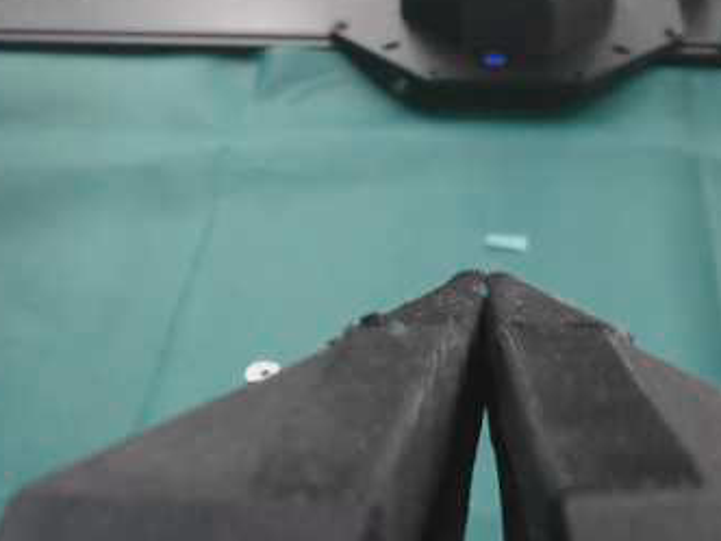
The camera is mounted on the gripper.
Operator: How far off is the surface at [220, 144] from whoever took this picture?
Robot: It's about 0.681 m away.
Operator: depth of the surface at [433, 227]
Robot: The surface at [433, 227] sits about 0.624 m away.
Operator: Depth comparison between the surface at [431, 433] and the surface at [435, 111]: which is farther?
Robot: It would be the surface at [435, 111].
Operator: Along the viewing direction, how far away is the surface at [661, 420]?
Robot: About 0.075 m from the camera.
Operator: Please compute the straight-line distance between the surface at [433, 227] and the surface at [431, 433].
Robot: Around 0.539 m.
